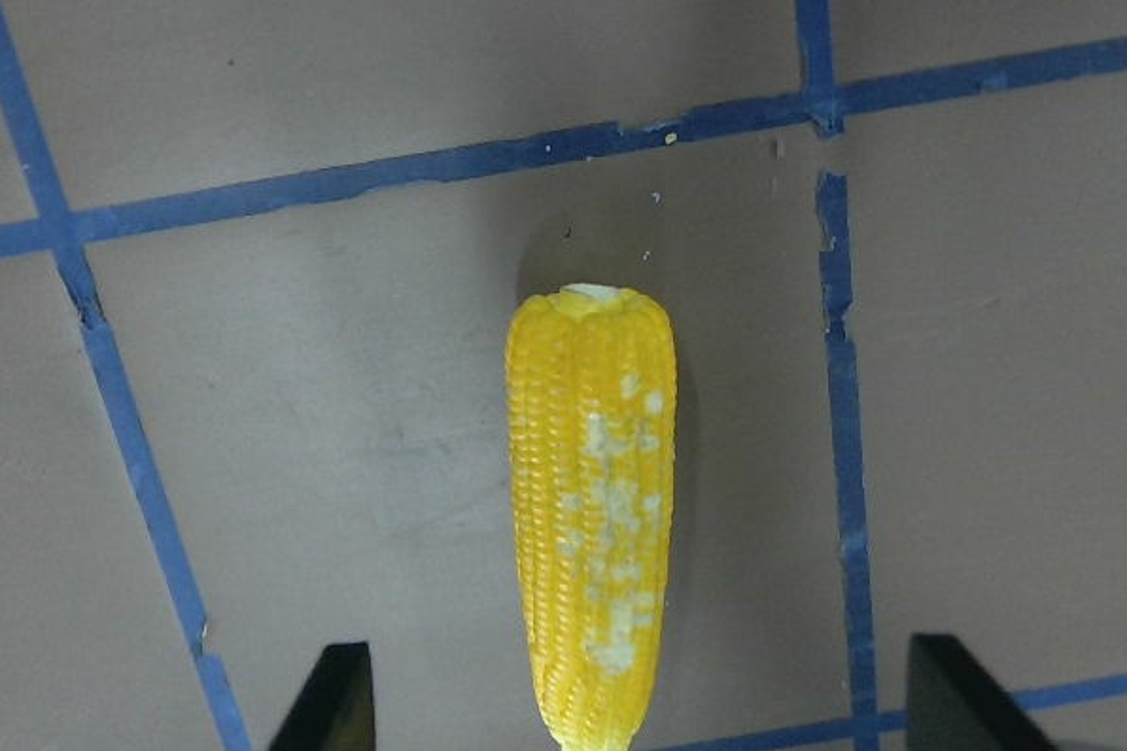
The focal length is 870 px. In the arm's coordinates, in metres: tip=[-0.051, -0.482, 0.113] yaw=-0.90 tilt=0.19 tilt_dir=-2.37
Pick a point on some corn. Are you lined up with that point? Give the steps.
Corn: pixel (592, 515)
Going straight down, the gripper lands at: (605, 480)
Offset right in the picture ≈ -0.003 m
Offset up in the picture ≈ -0.010 m
Picture right, in the arm's axes = (cos(yaw), sin(yaw)) = (cos(-0.90), sin(-0.90)) = (0.622, -0.783)
Picture up, in the arm's axes = (-sin(yaw), cos(yaw)) = (0.783, 0.622)
Move = offset right · picture right + offset up · picture up = -0.003 · (0.622, -0.783) + (-0.010) · (0.783, 0.622) = (-0.010, -0.004) m
New position = tip + move = (-0.051, -0.482) + (-0.010, -0.004) = (-0.061, -0.486) m
Distance to move = √((-0.010)² + (-0.004)²) = 0.011 m
Lined up (within 0.02 m)? 0.011 < 0.02, so yes
